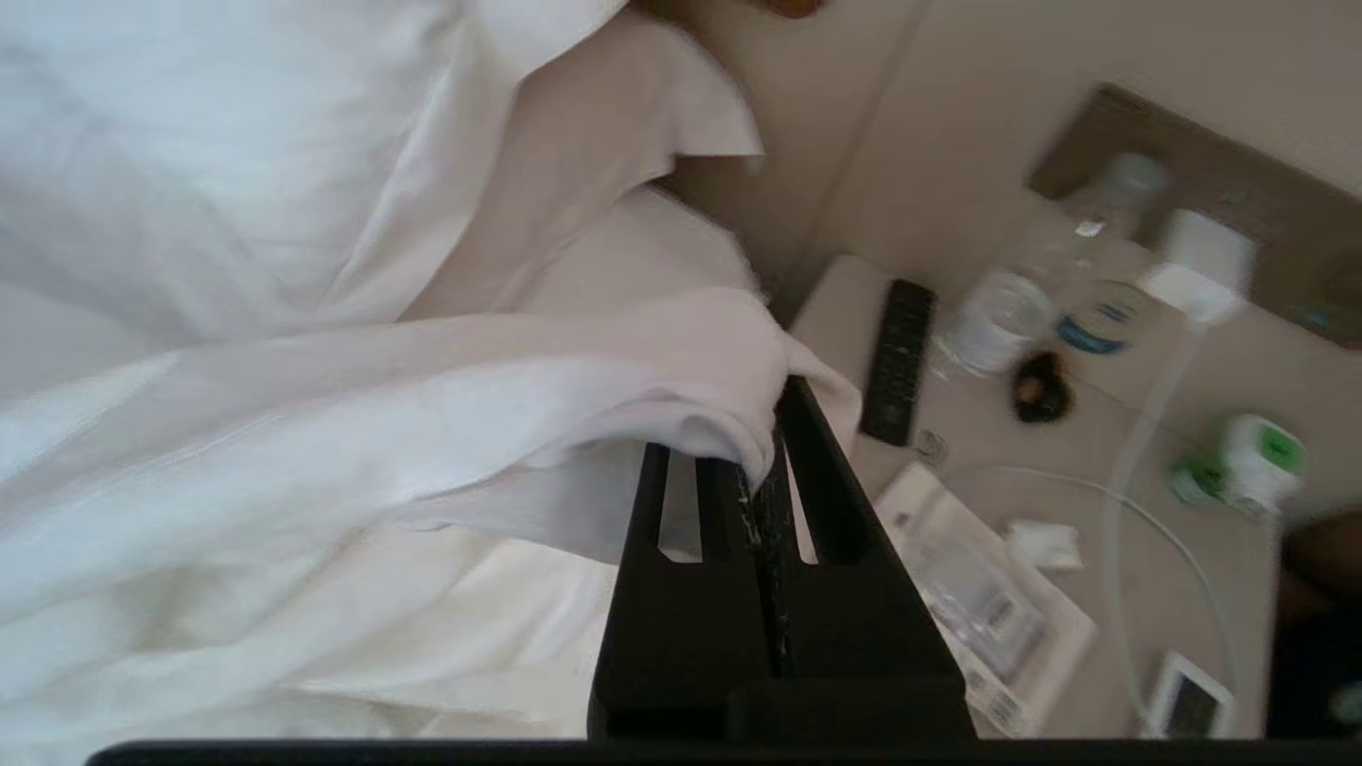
1. Which direction should a lid resting on the black remote be shifted in the image to cover the white plug instead, left or right?
Right.
2. Split the photo with one vertical cut so the black remote and the white plug land in different parts: is the black remote in the right or left part?
Left.
